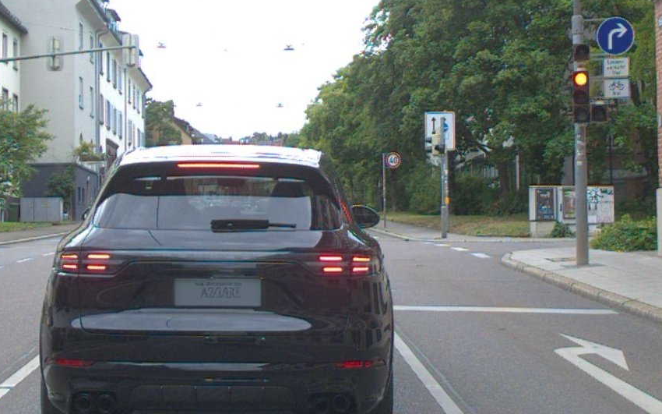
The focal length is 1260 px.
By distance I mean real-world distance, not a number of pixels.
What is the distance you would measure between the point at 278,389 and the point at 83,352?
3.35ft

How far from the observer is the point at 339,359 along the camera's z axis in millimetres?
6523

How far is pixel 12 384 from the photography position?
9129mm

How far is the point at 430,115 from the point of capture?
4304 cm

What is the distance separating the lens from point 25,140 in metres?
54.6

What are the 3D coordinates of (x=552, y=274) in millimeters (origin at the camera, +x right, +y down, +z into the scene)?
(3363, 965, 19247)

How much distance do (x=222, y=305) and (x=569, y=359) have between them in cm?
521

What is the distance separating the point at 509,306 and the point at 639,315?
5.44ft

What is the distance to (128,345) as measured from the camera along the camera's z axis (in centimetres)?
637

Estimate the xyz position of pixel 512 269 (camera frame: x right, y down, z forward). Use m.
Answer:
(3.07, 1.01, 21.50)

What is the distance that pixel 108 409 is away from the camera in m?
6.50

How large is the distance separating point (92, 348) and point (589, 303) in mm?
10514

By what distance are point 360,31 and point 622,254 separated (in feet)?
143

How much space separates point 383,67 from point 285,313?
168ft

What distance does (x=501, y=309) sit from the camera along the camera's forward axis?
15.1 metres

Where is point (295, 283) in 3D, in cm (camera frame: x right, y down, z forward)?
(-19, 38, 656)

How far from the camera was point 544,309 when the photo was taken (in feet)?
49.6

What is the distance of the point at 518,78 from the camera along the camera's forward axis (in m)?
45.6
